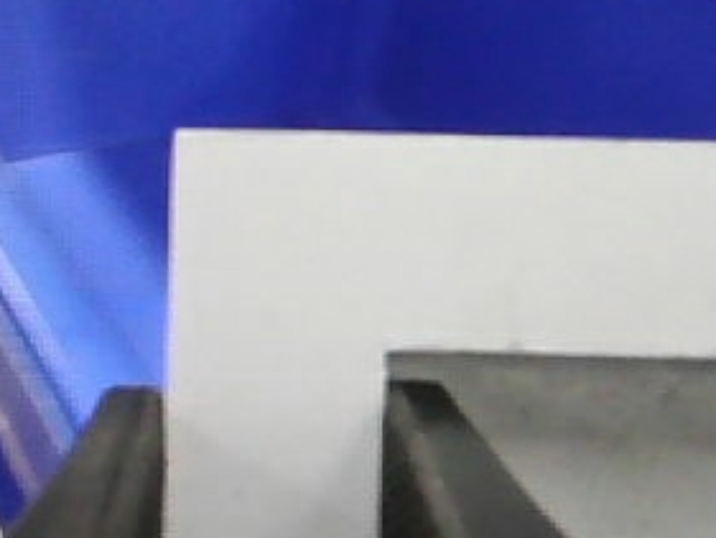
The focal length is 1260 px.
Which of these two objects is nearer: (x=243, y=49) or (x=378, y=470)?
(x=378, y=470)

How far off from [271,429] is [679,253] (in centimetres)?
3.8

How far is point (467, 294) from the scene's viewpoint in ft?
0.364

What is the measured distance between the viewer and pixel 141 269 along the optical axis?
0.582 meters

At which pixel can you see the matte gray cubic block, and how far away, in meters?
(610, 238), 0.111 meters

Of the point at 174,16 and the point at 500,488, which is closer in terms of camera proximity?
the point at 500,488

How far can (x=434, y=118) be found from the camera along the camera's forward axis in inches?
27.59

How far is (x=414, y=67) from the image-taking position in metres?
0.704

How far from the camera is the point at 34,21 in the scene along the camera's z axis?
1.948 ft

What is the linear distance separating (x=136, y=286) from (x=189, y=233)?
1.539ft

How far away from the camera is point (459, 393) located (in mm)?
123

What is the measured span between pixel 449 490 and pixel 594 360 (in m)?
0.025

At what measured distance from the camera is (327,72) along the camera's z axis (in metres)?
0.716

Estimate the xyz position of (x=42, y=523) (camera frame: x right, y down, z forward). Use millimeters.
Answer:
(-23, 18, 90)

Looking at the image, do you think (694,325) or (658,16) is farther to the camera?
(658,16)

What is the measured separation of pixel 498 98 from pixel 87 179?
215mm

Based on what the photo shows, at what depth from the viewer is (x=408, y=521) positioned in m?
0.105

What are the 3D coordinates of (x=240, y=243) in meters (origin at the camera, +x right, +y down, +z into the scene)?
(-0.010, -0.002, 0.110)
